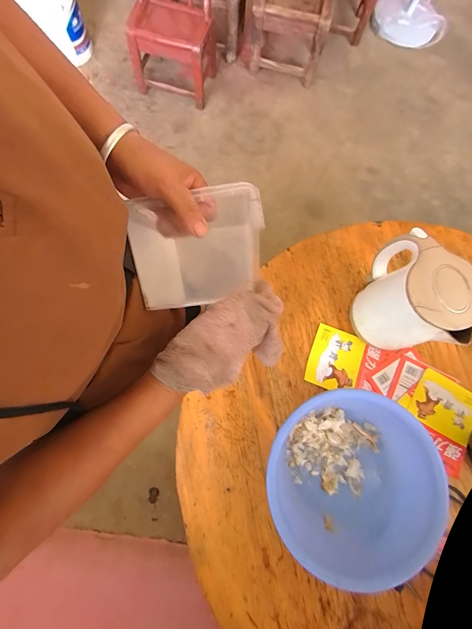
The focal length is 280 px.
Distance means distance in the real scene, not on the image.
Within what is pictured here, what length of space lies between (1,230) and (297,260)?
2.149 feet

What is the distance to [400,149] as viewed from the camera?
59.87 inches

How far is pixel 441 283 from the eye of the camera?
484 mm

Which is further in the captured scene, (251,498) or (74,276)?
(251,498)

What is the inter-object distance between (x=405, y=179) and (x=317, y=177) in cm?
47.2

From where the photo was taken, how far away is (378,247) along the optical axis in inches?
29.36

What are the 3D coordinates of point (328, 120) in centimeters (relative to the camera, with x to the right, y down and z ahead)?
(50.0, -104.8, 151.9)

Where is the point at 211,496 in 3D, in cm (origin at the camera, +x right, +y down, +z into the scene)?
(-5.2, 39.1, 60.4)

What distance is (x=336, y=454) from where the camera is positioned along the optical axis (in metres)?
0.623

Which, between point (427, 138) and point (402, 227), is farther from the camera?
point (427, 138)

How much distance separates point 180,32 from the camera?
137.2cm

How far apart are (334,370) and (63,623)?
0.929 meters

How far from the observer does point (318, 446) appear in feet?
2.036

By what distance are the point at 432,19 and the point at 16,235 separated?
102.02 inches

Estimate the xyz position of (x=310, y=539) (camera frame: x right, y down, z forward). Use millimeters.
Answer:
(138, 418, 524)

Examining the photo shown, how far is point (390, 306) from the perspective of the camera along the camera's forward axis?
1.773 ft

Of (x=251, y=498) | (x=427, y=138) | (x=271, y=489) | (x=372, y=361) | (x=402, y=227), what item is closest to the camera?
(x=271, y=489)

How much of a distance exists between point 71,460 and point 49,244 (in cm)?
20.2

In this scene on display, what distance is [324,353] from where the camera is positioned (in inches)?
26.75

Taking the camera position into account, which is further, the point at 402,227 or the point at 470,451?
the point at 402,227

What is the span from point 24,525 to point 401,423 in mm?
600

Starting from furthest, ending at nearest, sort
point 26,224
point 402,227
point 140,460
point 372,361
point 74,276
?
point 140,460
point 402,227
point 372,361
point 74,276
point 26,224

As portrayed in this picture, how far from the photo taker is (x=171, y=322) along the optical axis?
414 mm
